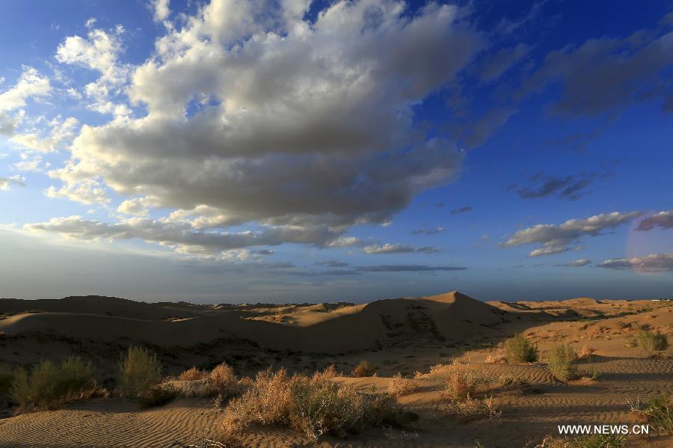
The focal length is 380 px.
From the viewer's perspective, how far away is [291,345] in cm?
3156

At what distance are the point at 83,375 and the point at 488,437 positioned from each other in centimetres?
1217

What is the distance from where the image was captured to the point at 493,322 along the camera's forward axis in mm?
45062

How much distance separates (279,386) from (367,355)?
24.3 meters

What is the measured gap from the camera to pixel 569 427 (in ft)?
23.7

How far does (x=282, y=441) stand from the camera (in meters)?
6.39

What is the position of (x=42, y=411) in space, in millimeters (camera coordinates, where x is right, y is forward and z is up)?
(-8099, 10570, -5166)

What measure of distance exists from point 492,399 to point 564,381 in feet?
10.7

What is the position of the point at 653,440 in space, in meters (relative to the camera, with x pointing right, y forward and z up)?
(5.15, 6.24, -3.52)

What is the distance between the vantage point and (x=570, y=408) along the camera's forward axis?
8336mm

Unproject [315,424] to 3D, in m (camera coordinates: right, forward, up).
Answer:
(-0.37, 6.64, -3.47)

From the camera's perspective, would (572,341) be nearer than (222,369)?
No

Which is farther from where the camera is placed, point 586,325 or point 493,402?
point 586,325

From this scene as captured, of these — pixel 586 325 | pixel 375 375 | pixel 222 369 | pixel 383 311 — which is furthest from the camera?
pixel 383 311

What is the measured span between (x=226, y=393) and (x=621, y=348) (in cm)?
1957

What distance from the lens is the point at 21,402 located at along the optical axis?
1154 cm

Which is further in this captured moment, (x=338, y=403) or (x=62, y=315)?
(x=62, y=315)

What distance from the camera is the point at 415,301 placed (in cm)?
5053

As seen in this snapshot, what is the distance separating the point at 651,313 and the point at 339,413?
129 feet

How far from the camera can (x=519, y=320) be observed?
4675 cm

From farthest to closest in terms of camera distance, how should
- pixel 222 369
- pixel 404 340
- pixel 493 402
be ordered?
pixel 404 340 > pixel 222 369 > pixel 493 402

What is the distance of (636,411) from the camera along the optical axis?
732 cm

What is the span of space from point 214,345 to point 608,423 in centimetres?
2503
